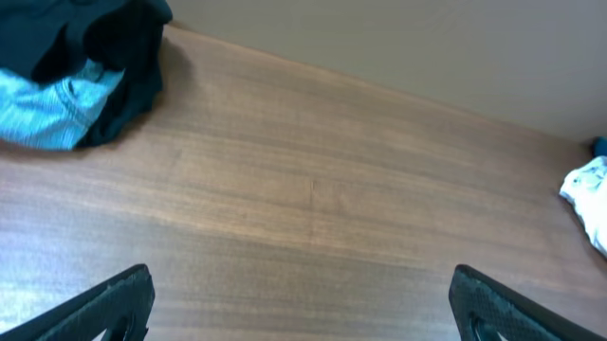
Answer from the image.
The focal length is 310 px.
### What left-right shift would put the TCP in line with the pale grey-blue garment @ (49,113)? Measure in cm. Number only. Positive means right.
-24.0

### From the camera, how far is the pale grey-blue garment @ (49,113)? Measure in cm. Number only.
28.8

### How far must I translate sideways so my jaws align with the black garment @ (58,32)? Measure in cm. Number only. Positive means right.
-23.1

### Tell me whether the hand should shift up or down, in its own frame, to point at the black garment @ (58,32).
up

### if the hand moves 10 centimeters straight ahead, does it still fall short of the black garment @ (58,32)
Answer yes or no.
yes

